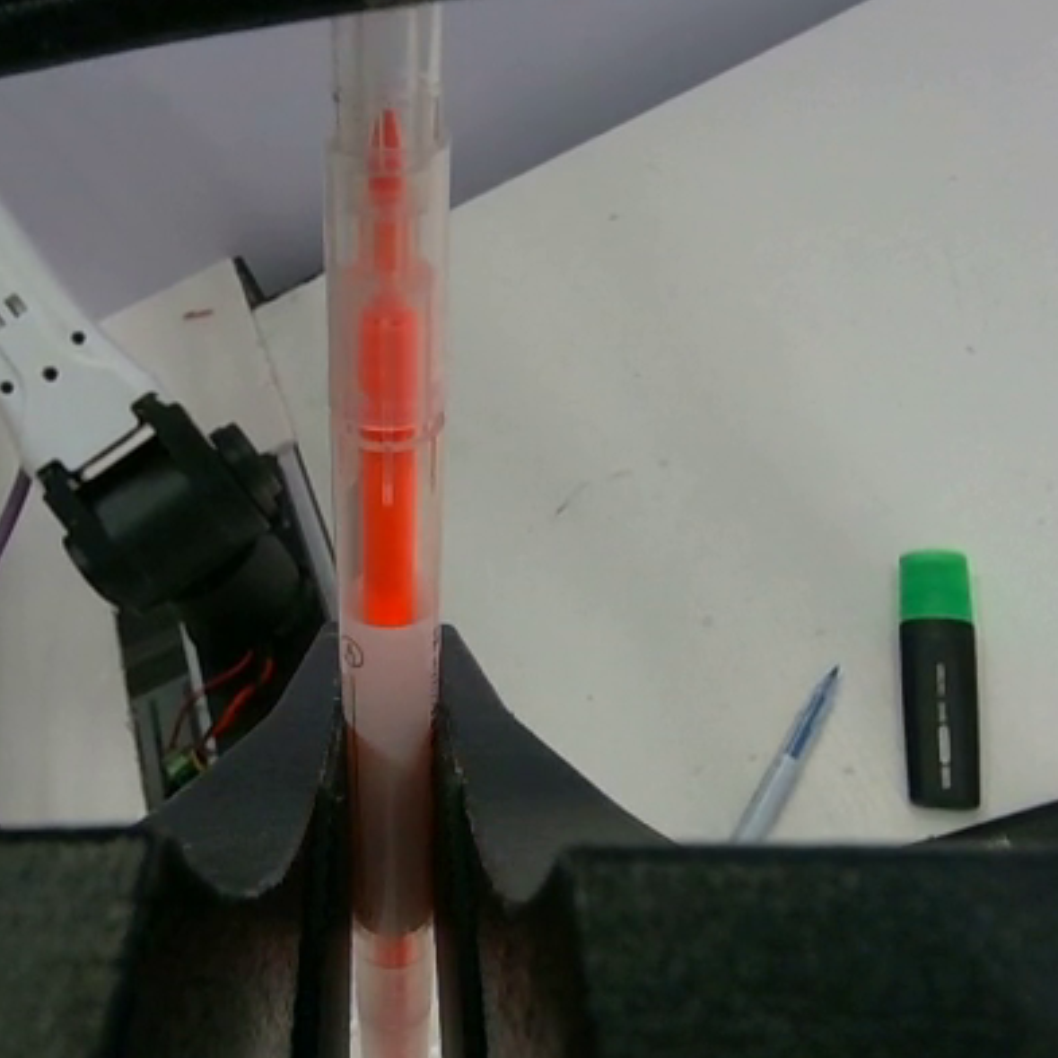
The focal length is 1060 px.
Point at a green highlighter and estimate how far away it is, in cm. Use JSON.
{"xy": [938, 633], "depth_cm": 41.2}
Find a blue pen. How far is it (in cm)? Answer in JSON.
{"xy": [782, 773], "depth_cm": 41.2}
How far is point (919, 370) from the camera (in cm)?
50.5
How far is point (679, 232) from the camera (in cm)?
61.4
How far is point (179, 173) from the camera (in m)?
0.677
